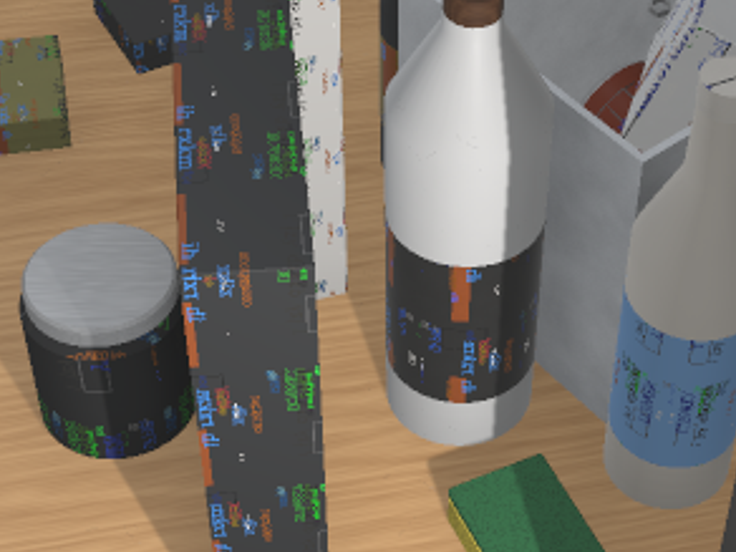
Q: depth of the box @ (x=714, y=21)
Report lengths in cm.
A: 106.5
Q: Depth of the spot at (x=276, y=36) from the viewer? Report lengths in cm.
A: 92.8
Q: i need the depth for the spot at (x=573, y=354)
Report lengths in cm.
A: 112.2
Q: Measure the box @ (x=714, y=21) to the spot at (x=276, y=36), straight line. Report lengths in cm.
A: 27.9
Q: How far is the spot at (x=326, y=74) from me, looking through this camera? Report lengths in cm.
A: 106.8
Q: For the spot at (x=444, y=379) and the spot at (x=701, y=180), how much farther from the camera is the first? Report lengths in cm.
A: 15.4
